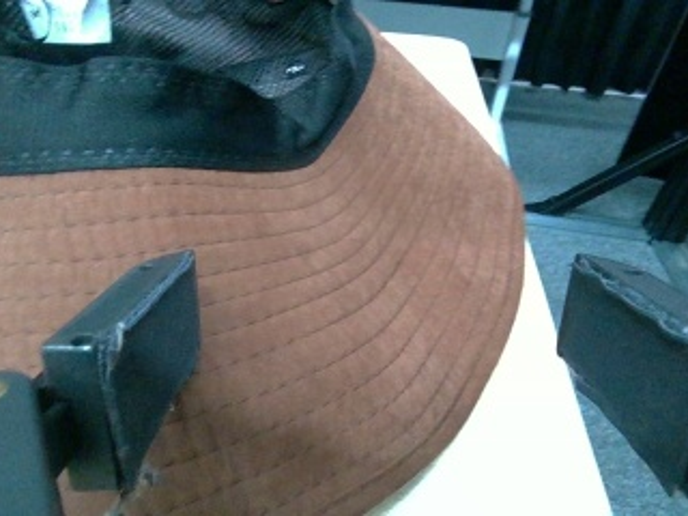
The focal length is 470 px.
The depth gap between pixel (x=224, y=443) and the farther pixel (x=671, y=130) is 103.1 centimeters.
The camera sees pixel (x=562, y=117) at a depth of 185.1 centimeters.
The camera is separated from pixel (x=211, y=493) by 10.8 centimeters.
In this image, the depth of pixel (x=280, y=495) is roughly 12.1 centimeters.
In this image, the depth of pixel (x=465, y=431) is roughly 14.2 centimeters.
